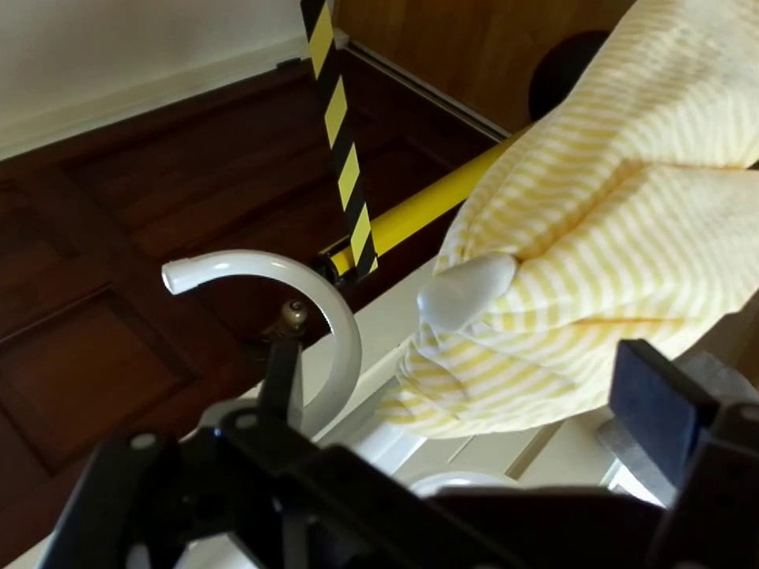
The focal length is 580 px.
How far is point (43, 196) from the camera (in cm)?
130.2
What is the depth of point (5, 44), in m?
1.281
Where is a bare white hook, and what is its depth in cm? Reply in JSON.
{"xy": [339, 332], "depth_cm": 33.4}
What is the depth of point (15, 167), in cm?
134.7
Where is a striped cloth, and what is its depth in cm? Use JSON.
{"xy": [632, 246], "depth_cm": 20.8}
